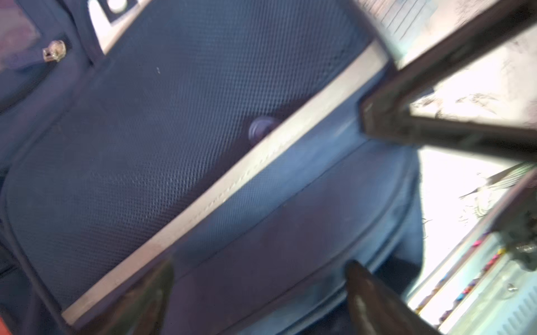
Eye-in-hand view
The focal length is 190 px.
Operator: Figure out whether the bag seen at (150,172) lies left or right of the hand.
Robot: Left.
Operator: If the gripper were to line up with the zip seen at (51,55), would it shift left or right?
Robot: Left.
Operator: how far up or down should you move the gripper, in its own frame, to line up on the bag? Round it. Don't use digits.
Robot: Three centimetres up.
